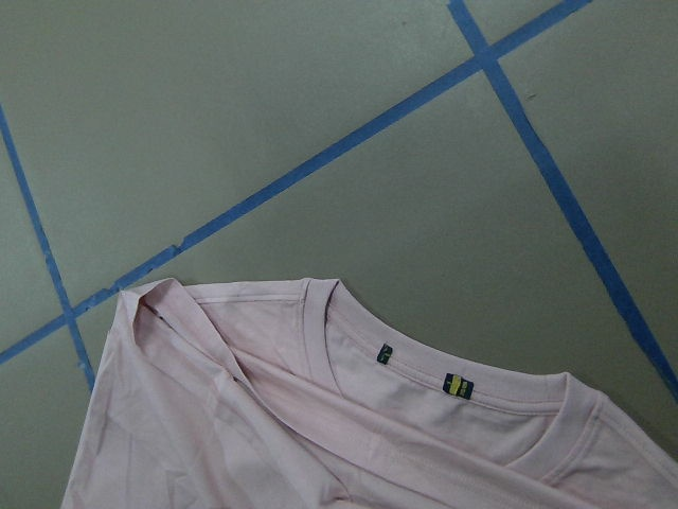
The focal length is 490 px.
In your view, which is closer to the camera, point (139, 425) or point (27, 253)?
point (139, 425)

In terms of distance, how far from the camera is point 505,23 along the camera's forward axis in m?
0.31

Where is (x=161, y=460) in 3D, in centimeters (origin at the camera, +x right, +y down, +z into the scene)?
(-14.0, 16.2, 38.2)

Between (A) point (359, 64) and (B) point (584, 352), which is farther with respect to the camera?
(A) point (359, 64)

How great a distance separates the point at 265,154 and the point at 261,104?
3.8 cm

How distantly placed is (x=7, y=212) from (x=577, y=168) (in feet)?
1.59

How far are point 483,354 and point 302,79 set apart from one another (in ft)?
0.75

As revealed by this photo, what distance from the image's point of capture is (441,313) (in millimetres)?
316

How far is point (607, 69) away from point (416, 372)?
21.8cm

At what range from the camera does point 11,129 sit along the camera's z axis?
0.46 meters

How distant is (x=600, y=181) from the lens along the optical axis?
0.29 meters

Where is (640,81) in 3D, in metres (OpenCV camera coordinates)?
(0.173, -0.099, 0.282)

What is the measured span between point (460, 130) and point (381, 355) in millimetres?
156

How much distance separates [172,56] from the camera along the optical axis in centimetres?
39.8

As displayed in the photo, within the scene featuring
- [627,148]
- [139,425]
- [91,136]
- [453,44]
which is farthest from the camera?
[91,136]

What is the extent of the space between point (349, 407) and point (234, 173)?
0.19 metres

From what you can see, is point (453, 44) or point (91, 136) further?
point (91, 136)

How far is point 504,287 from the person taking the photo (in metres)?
0.30

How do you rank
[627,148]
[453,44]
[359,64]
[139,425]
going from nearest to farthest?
[627,148] → [453,44] → [359,64] → [139,425]

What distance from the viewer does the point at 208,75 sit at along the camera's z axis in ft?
1.26

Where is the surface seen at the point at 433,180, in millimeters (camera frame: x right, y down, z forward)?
(61, -47, 321)

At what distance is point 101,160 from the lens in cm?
42.1

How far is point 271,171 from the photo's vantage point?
0.36 meters
